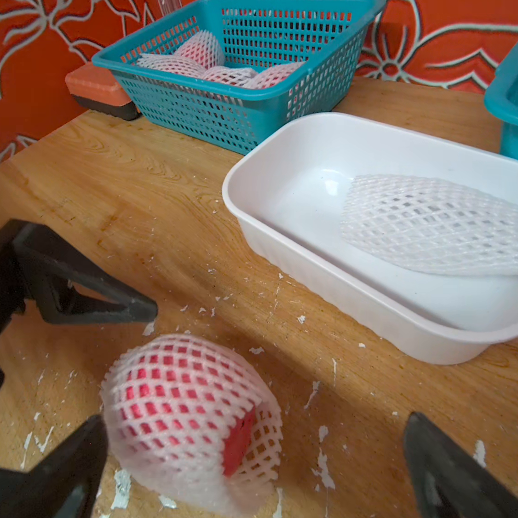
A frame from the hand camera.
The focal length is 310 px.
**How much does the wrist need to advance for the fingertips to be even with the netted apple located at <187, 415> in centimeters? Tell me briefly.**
2.0 centimetres from the fingertips.

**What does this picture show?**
A gripper is near a red object wrapped in white foam netting on a wooden table, with a white tray holding more netting and a teal basket behind it.

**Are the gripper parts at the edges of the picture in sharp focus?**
No, the dark gripper parts at the edges look blurry.

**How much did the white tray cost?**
The photo doesn't show what the tray cost, so I can't tell.

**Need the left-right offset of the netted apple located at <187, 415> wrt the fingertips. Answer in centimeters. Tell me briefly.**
2.8 centimetres to the left or so.

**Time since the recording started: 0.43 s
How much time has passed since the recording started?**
0.43 seconds

